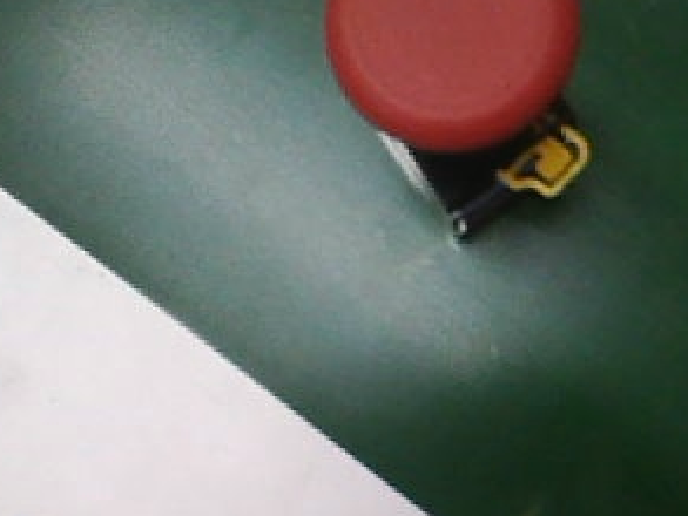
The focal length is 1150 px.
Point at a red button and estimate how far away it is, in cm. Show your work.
Position in the image: (454, 19)
Opposite edges: (327, 25), (578, 25)
Apparent size = 578 - 327 = 251 px
Actual size: about 3.4 cm
Distance from the camera = focal length * actual size / apparent size = 1150 * 3.4 / 251 = 15.6 cm
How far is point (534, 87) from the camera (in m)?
0.16
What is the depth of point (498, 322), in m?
0.24
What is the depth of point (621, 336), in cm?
24.2
